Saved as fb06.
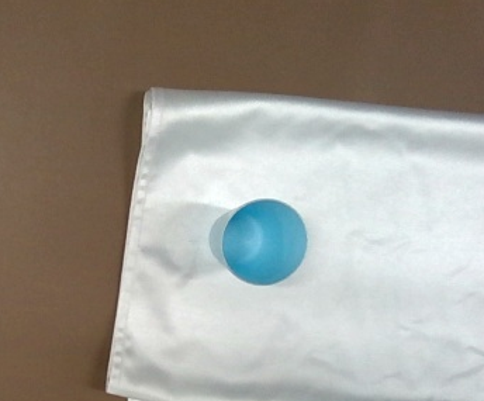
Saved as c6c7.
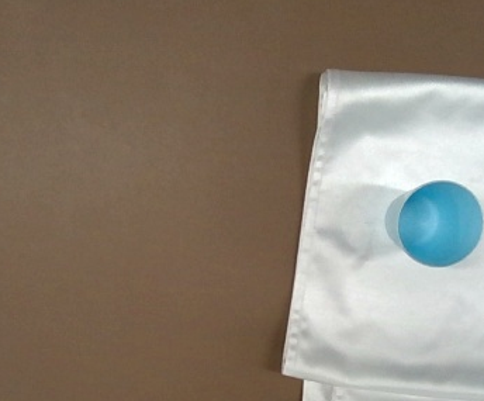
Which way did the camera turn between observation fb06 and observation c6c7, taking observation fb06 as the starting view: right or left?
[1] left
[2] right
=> [1]
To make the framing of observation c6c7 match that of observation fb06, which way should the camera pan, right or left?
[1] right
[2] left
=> [1]
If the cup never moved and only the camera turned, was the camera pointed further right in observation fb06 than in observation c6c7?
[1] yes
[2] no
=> [1]
